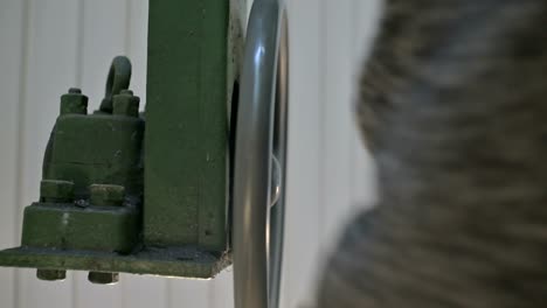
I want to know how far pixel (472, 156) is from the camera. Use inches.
around 16.8 inches
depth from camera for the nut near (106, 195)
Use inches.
around 31.6 inches
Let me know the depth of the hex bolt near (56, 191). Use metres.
around 0.814 metres
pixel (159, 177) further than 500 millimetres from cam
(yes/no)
yes
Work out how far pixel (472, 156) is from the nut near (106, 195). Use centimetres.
around 43.3 centimetres
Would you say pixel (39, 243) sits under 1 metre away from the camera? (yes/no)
yes
